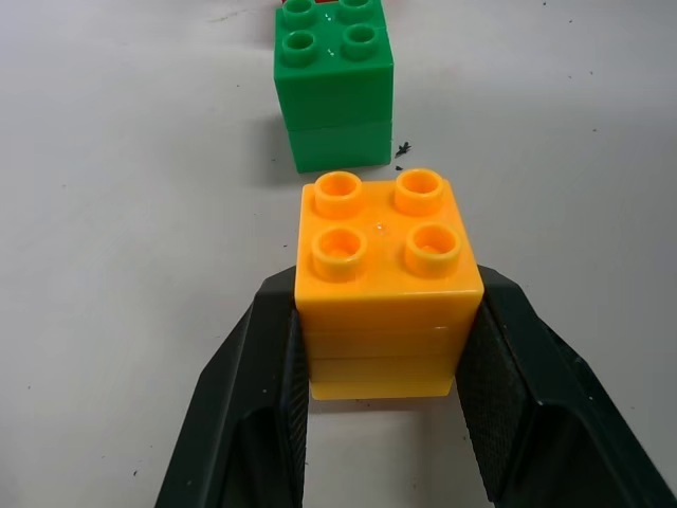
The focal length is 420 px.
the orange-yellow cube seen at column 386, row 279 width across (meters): 0.032
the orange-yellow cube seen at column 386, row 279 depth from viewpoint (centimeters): 7.0
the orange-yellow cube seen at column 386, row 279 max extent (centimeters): 4.8
